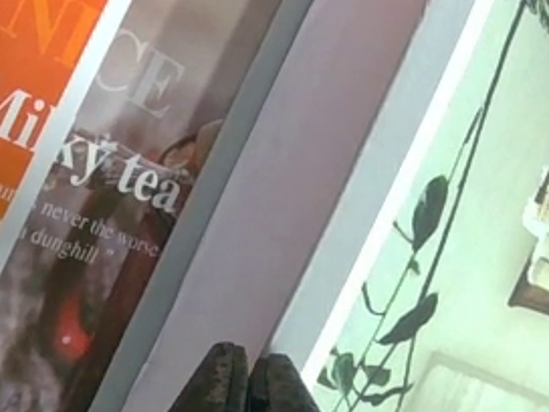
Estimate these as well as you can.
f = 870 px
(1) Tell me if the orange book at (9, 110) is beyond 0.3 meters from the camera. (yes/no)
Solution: No.
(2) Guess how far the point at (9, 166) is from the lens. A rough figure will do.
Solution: 15 centimeters.
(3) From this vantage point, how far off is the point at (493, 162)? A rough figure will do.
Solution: 17 centimeters.
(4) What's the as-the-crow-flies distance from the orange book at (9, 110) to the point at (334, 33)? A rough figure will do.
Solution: 6 centimeters.
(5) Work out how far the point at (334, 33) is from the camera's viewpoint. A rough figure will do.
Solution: 16 centimeters.
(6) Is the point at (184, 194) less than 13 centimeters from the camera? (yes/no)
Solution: No.
